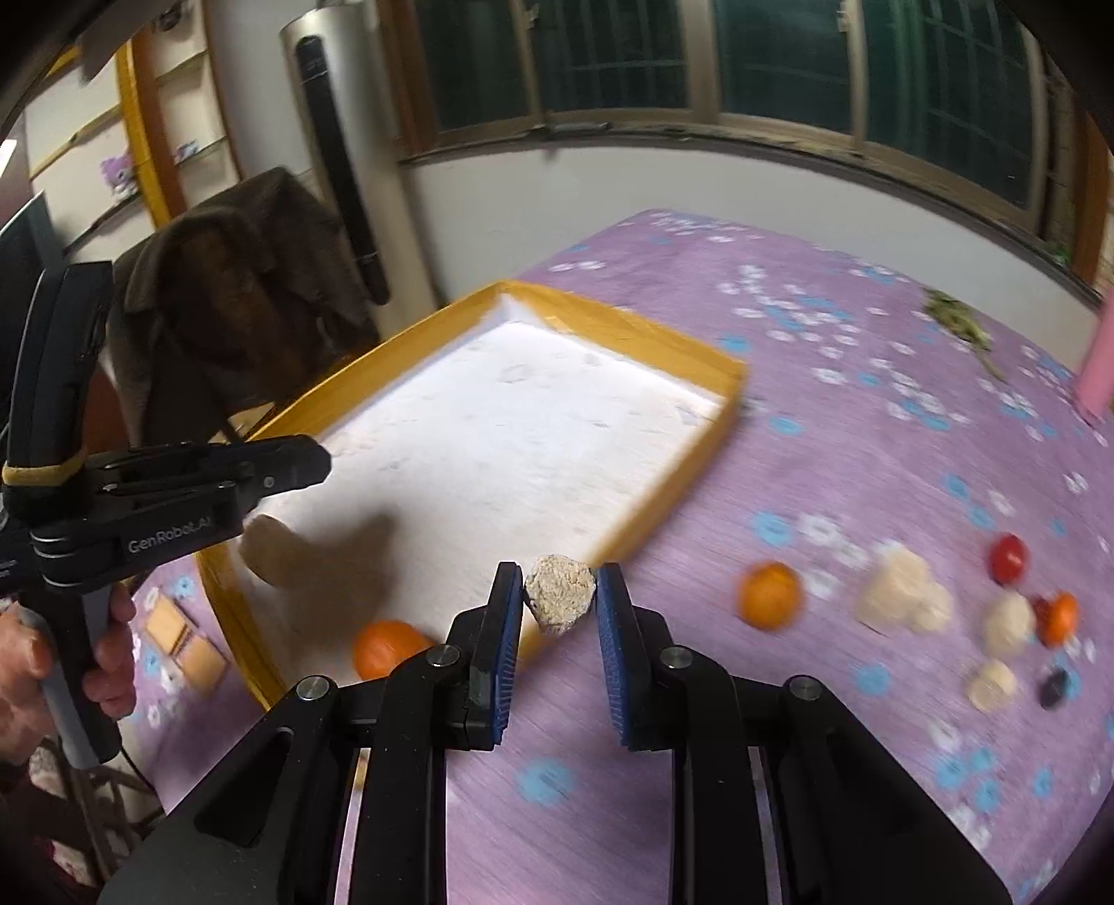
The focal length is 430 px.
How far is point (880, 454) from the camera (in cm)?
22.9
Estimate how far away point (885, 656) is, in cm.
14.7
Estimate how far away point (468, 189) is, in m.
1.497
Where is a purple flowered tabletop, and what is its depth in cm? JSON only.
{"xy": [835, 487], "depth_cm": 21.9}
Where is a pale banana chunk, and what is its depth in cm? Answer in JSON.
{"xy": [561, 601], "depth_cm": 11.6}
